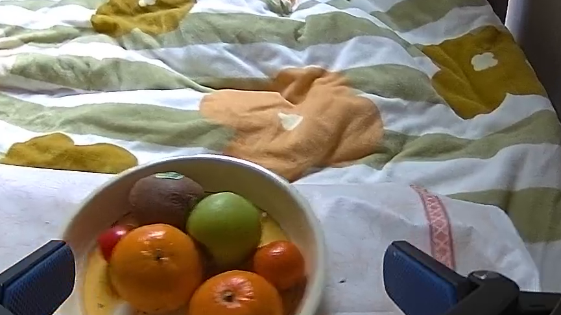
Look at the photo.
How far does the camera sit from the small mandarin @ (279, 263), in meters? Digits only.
0.310
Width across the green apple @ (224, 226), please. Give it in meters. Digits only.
0.052
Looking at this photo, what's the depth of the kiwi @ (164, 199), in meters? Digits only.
0.354
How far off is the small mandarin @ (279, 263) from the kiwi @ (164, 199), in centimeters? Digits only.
9.9
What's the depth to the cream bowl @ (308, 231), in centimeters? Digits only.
33.4
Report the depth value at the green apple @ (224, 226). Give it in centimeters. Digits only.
32.3
